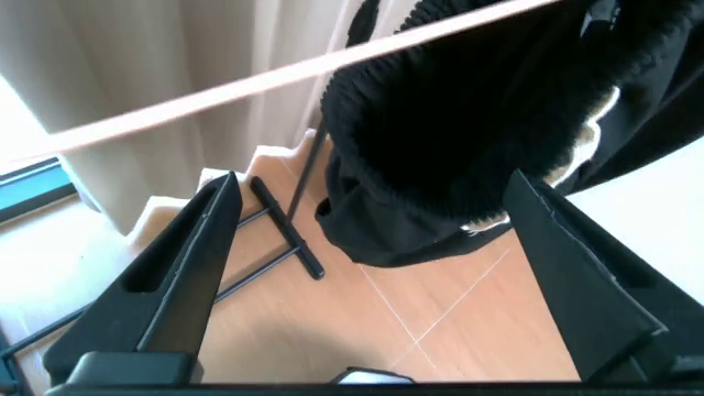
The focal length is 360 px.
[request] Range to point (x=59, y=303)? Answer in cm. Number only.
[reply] 90.0
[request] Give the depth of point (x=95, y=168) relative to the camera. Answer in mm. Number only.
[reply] 739
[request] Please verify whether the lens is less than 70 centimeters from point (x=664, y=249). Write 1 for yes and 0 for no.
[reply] 0
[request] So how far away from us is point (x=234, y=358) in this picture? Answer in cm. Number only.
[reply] 97.1
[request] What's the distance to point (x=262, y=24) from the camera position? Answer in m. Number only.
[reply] 0.719
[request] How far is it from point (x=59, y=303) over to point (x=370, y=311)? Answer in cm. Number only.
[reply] 84.4
